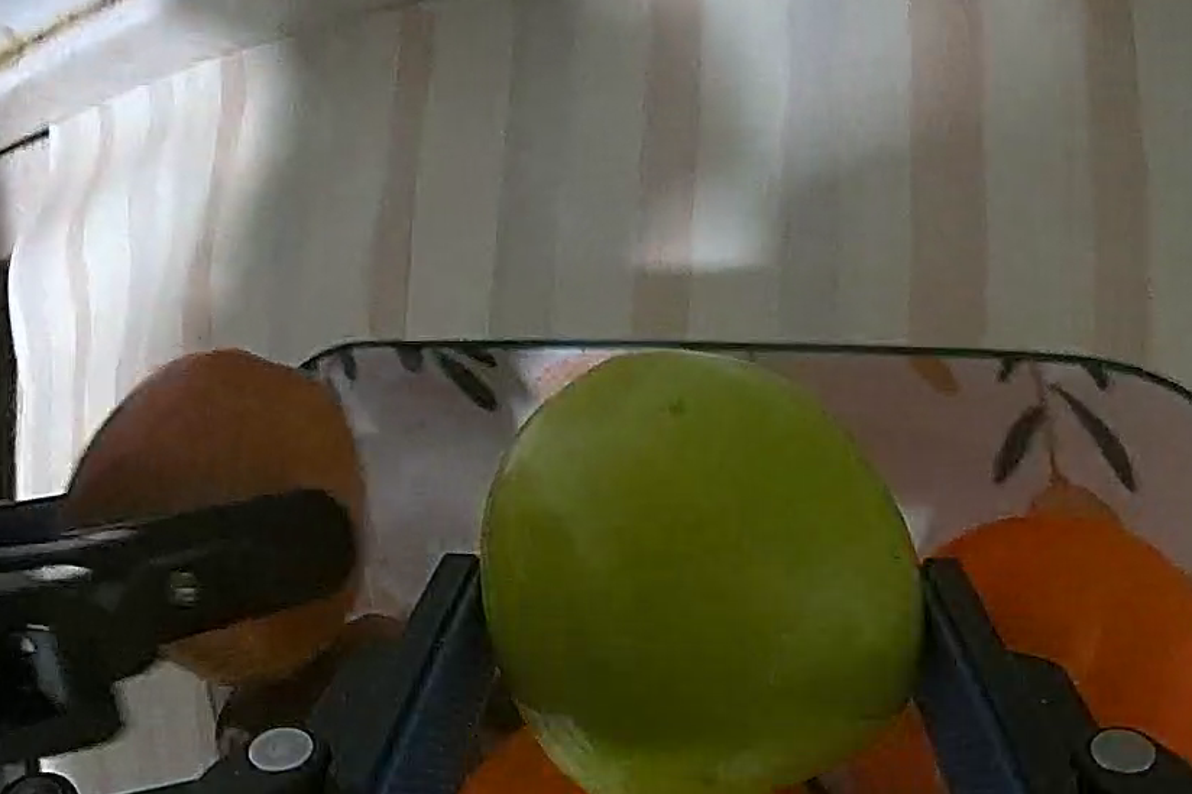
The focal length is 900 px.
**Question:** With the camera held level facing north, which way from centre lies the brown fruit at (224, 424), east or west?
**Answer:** west

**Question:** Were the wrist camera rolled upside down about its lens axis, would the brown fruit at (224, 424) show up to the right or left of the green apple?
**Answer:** right

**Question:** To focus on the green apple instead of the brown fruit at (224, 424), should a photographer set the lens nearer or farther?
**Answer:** nearer

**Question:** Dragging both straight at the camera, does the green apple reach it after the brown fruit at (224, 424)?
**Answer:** no

